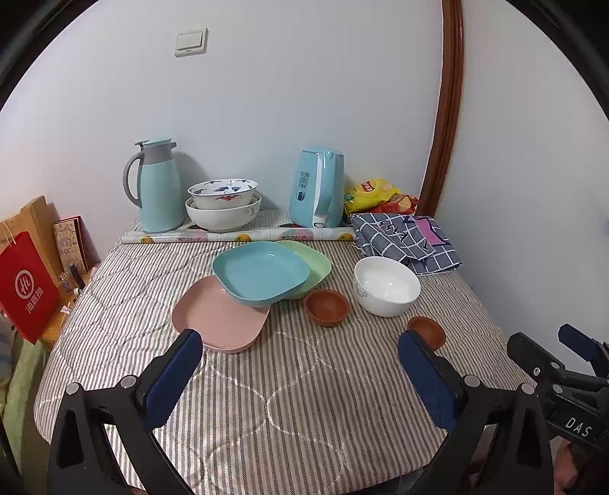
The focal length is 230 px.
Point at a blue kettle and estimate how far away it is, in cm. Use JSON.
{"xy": [318, 191], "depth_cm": 53.3}
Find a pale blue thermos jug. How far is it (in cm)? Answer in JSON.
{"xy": [159, 201], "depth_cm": 49.1}
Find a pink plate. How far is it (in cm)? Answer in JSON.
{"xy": [227, 325], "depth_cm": 33.2}
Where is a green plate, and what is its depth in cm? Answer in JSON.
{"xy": [318, 262], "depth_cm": 46.3}
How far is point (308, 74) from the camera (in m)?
0.49
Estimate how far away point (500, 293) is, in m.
0.47
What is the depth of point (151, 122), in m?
0.47
